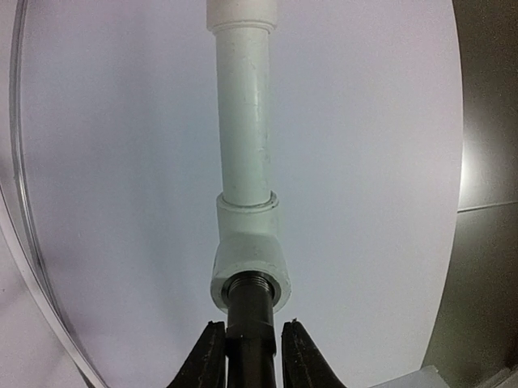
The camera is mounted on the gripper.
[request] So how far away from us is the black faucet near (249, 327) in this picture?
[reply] I'd say 3.6 in.
